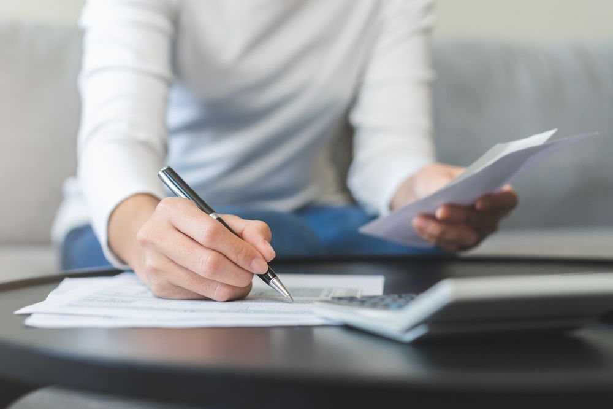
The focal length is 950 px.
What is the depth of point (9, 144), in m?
1.318
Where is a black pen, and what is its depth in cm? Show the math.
Location: (209, 210)
Edge pixels: (162, 167), (292, 301)
Size in the image = sqrt((292 - 162)^2 + (301 - 167)^2) = 187 px
Actual size ≈ 13.9 cm
Depth = focal length * actual size / size in the image = 950 * 13.9 / 187 = 70.6 cm
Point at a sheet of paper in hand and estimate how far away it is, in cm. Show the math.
Location: (471, 184)
Edge pixels: (361, 232), (594, 134)
Size in the image = sqrt((594 - 361)^2 + (232 - 134)^2) = 253 px
Actual size ≈ 21.4 cm
Depth = focal length * actual size / size in the image = 950 * 21.4 / 253 = 80.4 cm
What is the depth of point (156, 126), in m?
0.922
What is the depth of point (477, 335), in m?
0.540
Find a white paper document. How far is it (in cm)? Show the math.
Location: (162, 312)
Edge pixels: (15, 312), (380, 293)
Size in the image = sqrt((380 - 15)^2 + (312 - 293)^2) = 365 px
Actual size ≈ 24.9 cm
Depth = focal length * actual size / size in the image = 950 * 24.9 / 365 = 64.8 cm
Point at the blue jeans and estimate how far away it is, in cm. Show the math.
Location: (285, 236)
Edge pixels: (64, 245), (444, 251)
Size in the image = sqrt((444 - 64)^2 + (251 - 245)^2) = 380 px
Actual size ≈ 39.6 cm
Depth = focal length * actual size / size in the image = 950 * 39.6 / 380 = 99.0 cm
